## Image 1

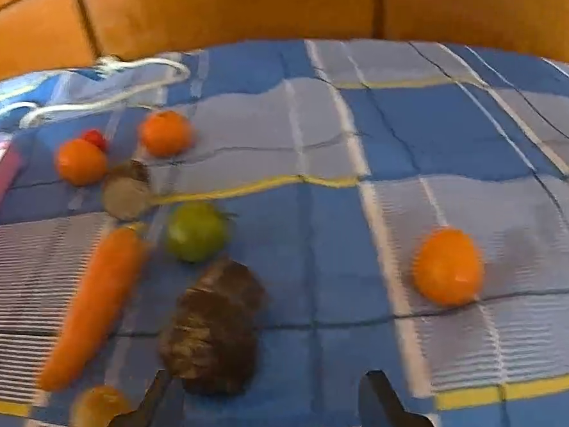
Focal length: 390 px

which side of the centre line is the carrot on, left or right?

left

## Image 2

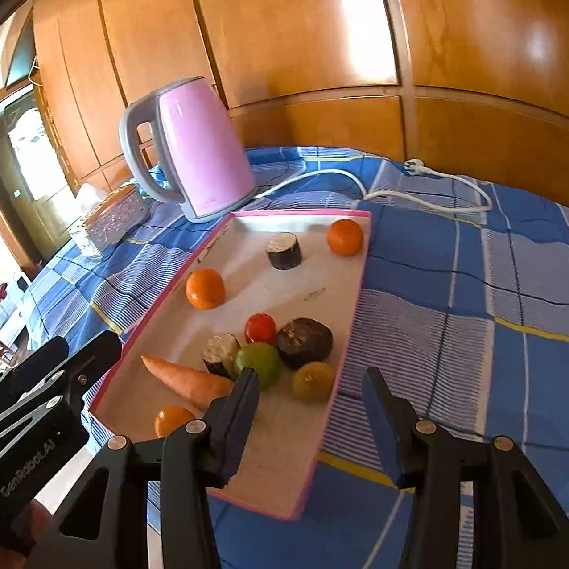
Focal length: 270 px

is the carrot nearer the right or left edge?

left

